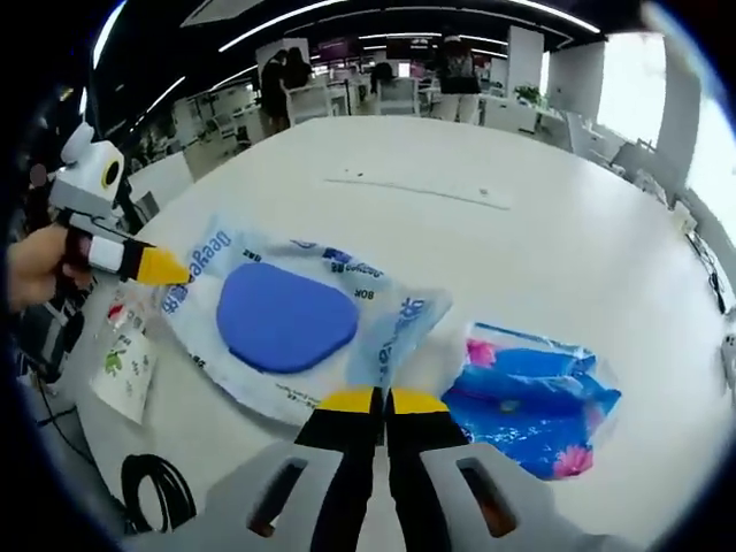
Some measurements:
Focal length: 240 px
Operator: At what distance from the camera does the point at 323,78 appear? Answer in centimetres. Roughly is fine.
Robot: Around 237 centimetres.
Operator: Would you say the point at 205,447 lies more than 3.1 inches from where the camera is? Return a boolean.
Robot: True
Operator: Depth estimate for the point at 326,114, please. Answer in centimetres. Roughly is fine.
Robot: Around 232 centimetres.
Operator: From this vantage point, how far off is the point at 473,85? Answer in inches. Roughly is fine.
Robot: Around 64 inches.
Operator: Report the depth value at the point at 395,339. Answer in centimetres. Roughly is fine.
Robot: Around 13 centimetres.
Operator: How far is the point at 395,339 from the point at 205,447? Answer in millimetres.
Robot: Around 173 millimetres.
